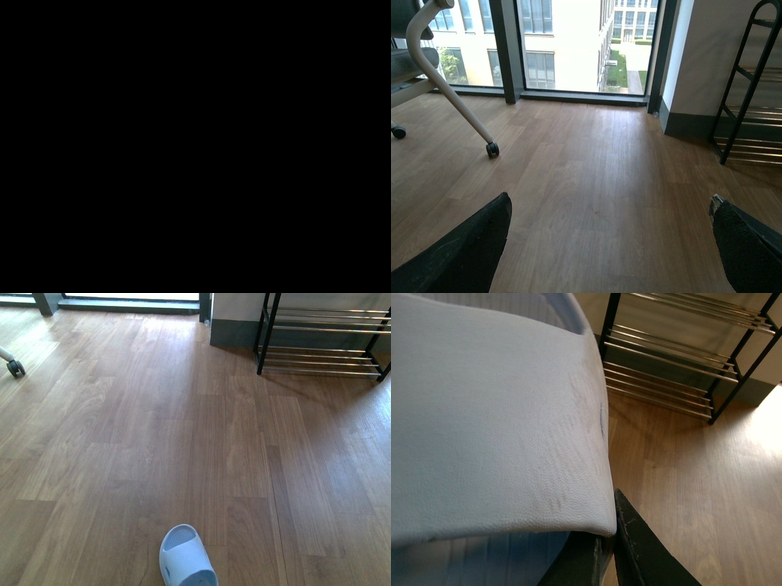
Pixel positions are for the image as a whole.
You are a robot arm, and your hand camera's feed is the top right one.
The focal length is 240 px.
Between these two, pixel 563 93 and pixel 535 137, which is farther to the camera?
pixel 563 93

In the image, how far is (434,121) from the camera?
1243 mm

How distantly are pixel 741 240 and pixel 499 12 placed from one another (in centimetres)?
149.7

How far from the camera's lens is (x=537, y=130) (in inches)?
45.98

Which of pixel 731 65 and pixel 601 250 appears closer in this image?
pixel 601 250

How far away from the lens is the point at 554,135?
1.13 m

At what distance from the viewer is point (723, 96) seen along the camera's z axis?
3.396 feet

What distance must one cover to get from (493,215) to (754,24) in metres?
1.03

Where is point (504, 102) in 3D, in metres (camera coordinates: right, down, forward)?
(-0.494, -0.285, 1.471)

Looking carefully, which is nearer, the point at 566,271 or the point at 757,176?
the point at 566,271

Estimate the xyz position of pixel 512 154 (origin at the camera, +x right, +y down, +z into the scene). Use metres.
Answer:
(-0.294, 0.020, 0.982)

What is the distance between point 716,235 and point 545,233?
0.62 meters

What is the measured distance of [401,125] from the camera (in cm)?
119.9

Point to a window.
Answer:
(573, 42)

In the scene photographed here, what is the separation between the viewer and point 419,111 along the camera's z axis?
1339 millimetres

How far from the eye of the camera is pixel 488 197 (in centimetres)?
77.3

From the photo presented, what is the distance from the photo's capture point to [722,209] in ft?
0.29

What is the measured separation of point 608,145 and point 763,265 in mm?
979
